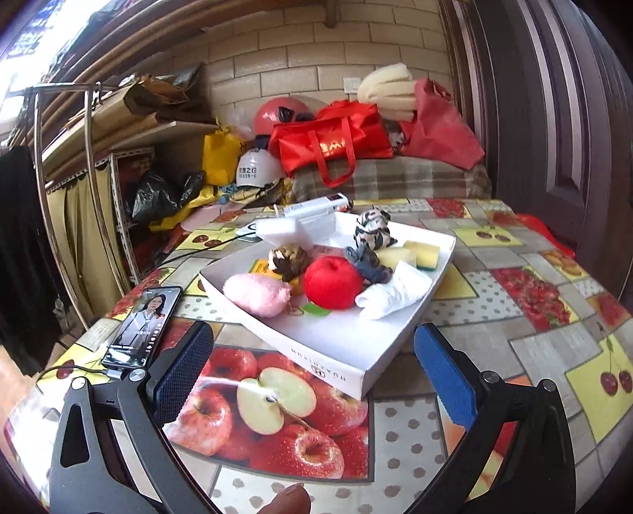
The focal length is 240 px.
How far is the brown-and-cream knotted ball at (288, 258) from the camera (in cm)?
30.0
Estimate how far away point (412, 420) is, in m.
0.143
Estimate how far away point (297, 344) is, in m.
0.178
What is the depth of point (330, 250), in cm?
34.3
